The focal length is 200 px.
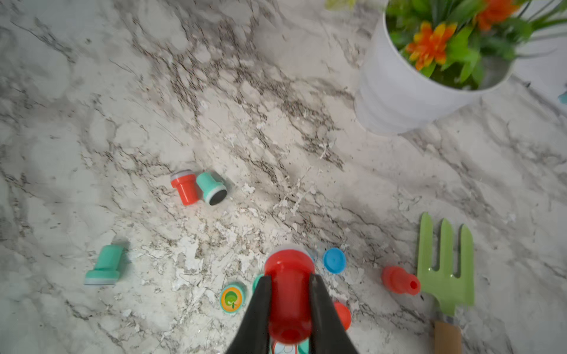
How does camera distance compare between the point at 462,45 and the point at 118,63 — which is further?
the point at 118,63

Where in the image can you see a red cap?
(342, 316)

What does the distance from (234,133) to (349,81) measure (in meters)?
0.19

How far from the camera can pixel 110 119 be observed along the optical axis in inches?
10.15

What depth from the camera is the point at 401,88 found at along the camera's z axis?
0.20 metres

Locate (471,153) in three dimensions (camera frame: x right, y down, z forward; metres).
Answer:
(0.272, -0.030, 0.289)

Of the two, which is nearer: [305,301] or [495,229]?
[305,301]

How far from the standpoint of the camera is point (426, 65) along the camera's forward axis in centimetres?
17.6

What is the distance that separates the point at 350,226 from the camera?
24.8 cm

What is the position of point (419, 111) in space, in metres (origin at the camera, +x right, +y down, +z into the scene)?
(0.135, -0.060, 0.199)

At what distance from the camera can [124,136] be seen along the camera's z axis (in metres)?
0.25

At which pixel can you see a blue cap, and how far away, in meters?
[334,260], 0.233 meters

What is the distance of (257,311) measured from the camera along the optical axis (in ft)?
0.24

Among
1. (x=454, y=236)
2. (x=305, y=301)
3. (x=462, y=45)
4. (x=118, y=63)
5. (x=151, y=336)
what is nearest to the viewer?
(x=305, y=301)

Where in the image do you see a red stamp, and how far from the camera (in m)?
(290, 294), 0.079 m

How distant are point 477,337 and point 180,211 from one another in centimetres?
37.0

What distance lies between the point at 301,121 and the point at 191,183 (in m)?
0.16

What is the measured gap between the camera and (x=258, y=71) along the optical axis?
0.29 metres

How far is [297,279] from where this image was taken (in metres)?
0.08

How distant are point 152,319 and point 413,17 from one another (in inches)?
14.92
